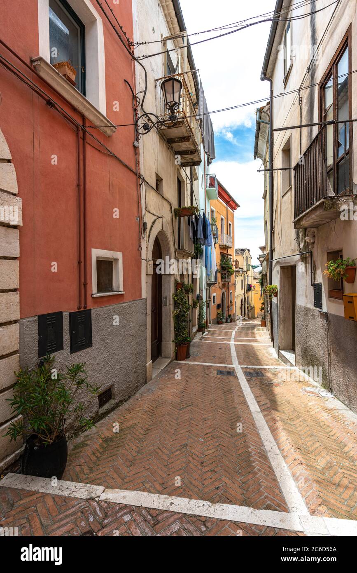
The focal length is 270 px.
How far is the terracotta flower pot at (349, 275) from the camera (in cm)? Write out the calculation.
Opposite edges: (350, 266), (348, 283)
Actual size ≈ 30.2 cm
Size in the image = √((350 - 348)² + (283 - 266)²) = 17 px
Depth = focal length × actual size / size in the image = 270 × 30.2 / 17 = 479.6 cm
